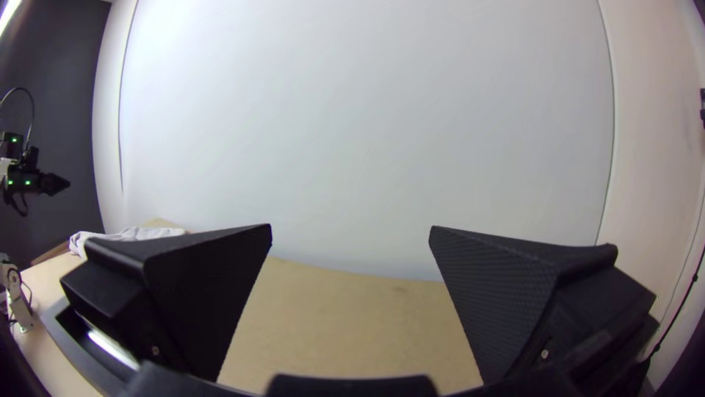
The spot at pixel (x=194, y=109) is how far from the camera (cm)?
65.1 cm

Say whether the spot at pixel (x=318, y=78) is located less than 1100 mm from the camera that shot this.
yes

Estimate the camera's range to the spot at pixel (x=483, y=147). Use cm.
48.9 cm

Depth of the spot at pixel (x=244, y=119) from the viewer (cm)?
61.1 cm

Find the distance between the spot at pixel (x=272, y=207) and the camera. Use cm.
62.6 cm

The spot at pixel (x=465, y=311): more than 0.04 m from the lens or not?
yes

